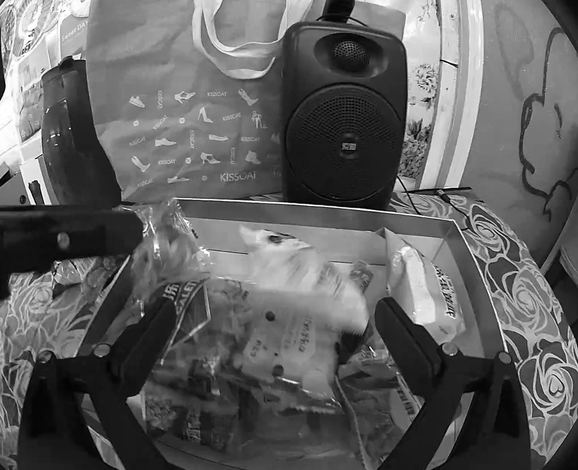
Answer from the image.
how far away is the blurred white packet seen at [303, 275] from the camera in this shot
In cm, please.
about 15.0 cm
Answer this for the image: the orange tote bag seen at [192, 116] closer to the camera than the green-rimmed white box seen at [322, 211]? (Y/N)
N
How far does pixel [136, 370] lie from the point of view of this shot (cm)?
about 5.9 cm
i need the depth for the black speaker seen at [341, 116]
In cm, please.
about 19.0 cm
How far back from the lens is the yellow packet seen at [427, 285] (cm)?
about 14.8 cm
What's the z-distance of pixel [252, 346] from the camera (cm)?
about 12.2 cm
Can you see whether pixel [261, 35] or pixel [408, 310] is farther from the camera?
pixel [261, 35]
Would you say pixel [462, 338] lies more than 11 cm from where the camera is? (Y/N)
Y
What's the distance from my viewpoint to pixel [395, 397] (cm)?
about 10.2 cm
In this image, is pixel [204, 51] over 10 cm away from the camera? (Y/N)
Y
